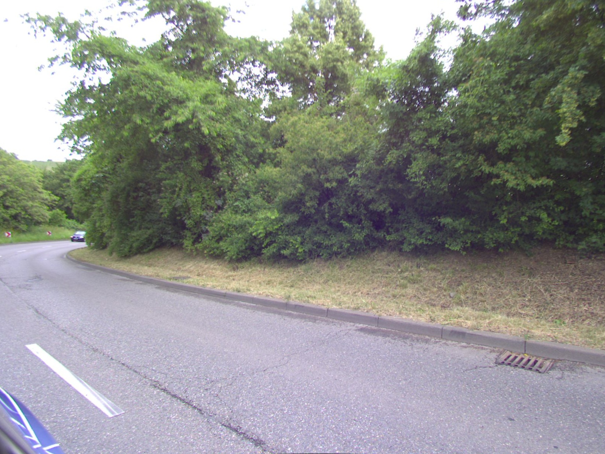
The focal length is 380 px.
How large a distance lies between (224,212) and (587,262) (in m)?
10.2

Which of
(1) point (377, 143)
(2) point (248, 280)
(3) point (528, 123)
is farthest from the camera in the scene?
(2) point (248, 280)

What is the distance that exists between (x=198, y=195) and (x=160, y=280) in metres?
3.38

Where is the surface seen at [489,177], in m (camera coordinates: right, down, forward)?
(3.87, -1.00, 7.65)

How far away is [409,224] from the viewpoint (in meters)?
8.29

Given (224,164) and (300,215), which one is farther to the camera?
(224,164)

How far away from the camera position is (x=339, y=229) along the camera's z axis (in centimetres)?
979

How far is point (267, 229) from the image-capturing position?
11.0 meters

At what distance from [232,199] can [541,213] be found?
961 centimetres

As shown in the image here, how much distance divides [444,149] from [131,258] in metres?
16.5

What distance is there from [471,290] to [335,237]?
362 centimetres

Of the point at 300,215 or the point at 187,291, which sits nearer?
the point at 187,291

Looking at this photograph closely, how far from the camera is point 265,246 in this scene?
11.2 metres

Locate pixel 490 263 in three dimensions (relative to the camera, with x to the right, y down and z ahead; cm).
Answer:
(352, 67, 690)

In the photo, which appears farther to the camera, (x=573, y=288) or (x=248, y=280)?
(x=248, y=280)

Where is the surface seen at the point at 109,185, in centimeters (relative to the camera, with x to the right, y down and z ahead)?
(-1080, -227, 2162)

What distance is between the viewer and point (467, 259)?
731cm

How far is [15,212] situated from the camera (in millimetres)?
48558

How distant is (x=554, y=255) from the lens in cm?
644

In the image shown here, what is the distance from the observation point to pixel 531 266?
640cm

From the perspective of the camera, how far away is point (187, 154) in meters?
14.3

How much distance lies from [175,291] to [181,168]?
5.44 meters

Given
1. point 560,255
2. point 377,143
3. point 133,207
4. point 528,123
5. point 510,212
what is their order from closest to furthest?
point 528,123
point 560,255
point 510,212
point 377,143
point 133,207
